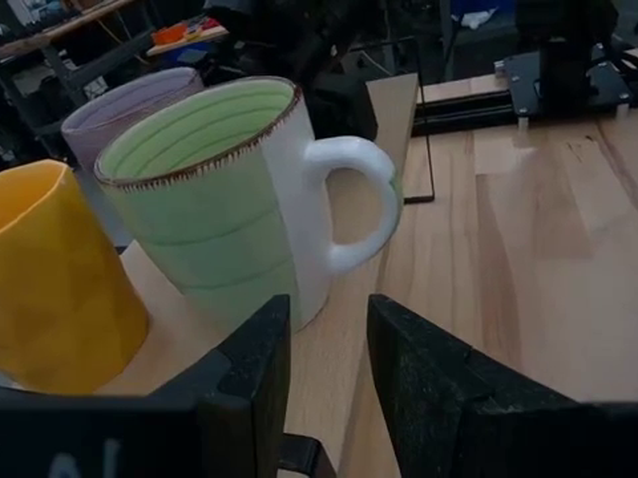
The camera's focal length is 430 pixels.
The scene depth at the white handle at x=348, y=152 is 15.9 cm.
The scene depth at the green mug at x=212, y=171 is 14.0 cm.
To line the gripper up with the green mug at x=212, y=171, it needs to move 3.8 cm to the left.
The left/right gap between the gripper fingers and the white handle at x=348, y=152 measures 0.9 cm to the right.
